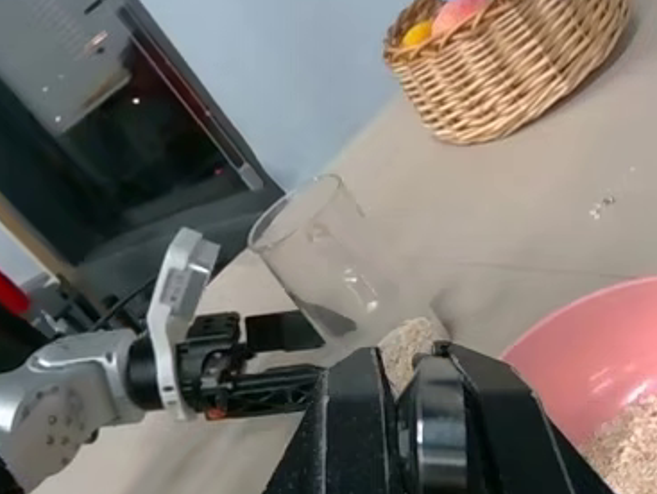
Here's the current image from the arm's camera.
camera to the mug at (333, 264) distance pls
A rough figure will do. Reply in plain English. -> Estimated at 41 cm.
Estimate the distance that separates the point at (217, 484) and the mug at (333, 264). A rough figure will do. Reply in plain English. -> Somewhere around 17 cm.
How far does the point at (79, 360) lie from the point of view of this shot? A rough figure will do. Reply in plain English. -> I'd say 45 cm.
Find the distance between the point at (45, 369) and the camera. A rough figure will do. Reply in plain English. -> Maybe 44 cm.
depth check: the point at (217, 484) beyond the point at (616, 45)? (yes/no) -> no
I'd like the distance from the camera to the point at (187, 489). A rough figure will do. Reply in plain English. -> Roughly 47 cm from the viewpoint.
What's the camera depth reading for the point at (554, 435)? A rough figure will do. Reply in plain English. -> Its depth is about 7 cm.
